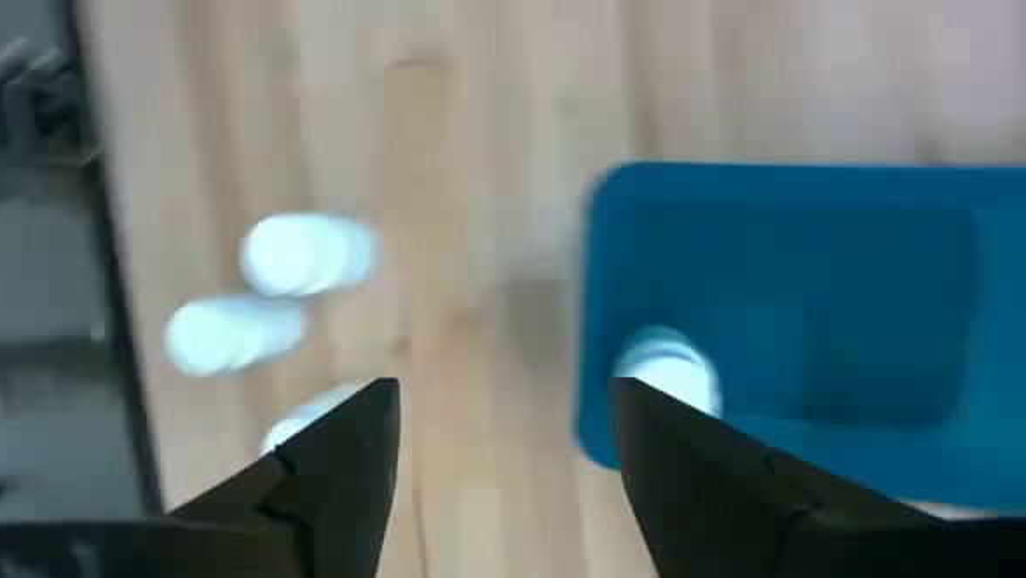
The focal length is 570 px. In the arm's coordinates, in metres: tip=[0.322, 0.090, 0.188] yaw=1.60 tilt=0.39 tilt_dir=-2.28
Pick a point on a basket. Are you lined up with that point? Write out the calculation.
Basket: at (800, 282)
Spot straight below the gripper: (593, 311)
Error right in the image ≈ 0.097 m
Error up in the image ≈ 0.016 m
Image right, in the arm's axes = (cos(yaw), sin(yaw)) = (cos(1.60), sin(1.60)) = (-0.029, 1.000)
Image up, in the arm's axes = (-sin(yaw), cos(yaw)) = (-1.000, -0.029)
Move = error right × image right + error up × image up = 0.097 × (-0.029, 1.000) + 0.016 × (-1.000, -0.029) = (-0.019, 0.097) m
Goal = tip + move = (0.322, 0.090) + (-0.019, 0.097) = (0.303, 0.187) m
Length of the move = √((-0.019)² + 0.097²) = 0.099 m
Lined up (within 0.02 m)? 0.099 ≥ 0.02, so no
